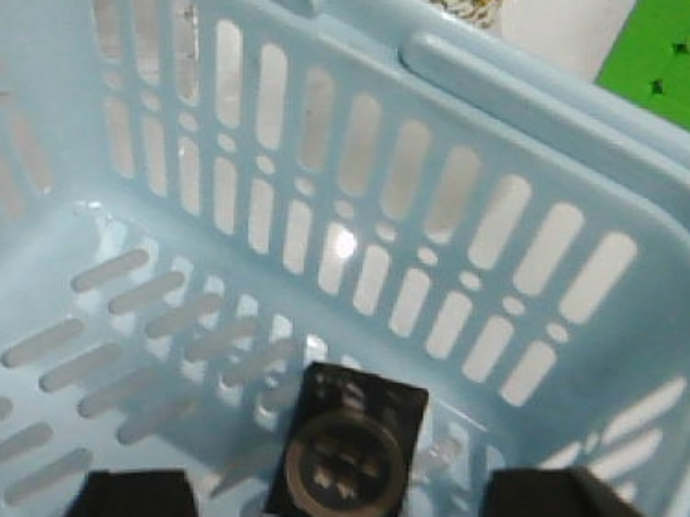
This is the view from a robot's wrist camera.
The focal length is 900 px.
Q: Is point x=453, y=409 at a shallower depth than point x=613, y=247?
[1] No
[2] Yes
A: 1
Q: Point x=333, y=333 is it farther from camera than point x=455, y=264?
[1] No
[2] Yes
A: 2
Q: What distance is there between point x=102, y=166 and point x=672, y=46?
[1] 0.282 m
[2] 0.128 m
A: 1
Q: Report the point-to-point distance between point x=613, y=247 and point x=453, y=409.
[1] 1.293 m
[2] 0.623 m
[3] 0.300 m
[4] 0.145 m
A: 4
